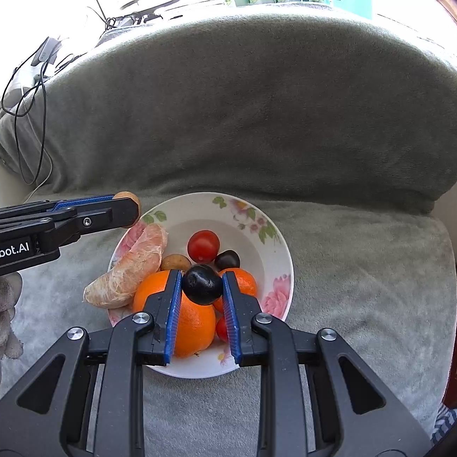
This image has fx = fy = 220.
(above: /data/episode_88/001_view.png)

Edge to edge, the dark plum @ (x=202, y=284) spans 2.1 cm.
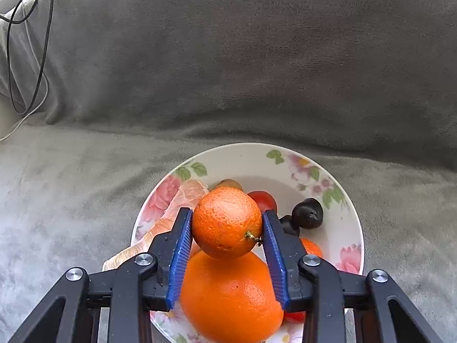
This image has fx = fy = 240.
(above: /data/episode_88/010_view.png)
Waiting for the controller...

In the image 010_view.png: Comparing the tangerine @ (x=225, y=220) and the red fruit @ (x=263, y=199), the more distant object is the red fruit.
